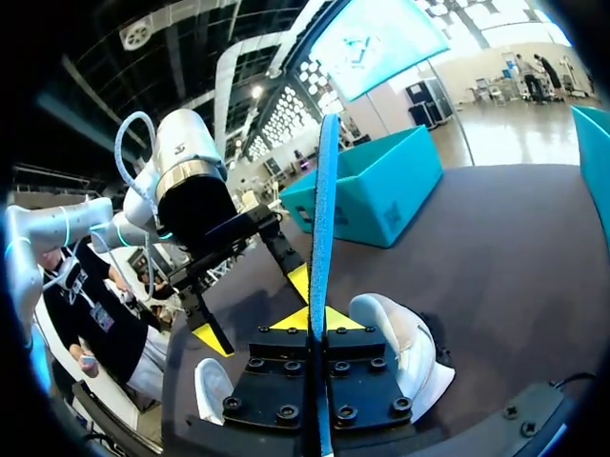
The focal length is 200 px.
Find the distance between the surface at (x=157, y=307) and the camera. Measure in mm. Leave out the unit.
2811
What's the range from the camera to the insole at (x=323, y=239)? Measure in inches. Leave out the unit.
3.3
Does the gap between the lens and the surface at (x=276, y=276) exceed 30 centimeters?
Yes
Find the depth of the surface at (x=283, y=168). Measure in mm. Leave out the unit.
6501
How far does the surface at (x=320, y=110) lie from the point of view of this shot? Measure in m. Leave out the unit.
5.457
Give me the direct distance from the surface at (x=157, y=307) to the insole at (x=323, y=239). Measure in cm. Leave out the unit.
440.6
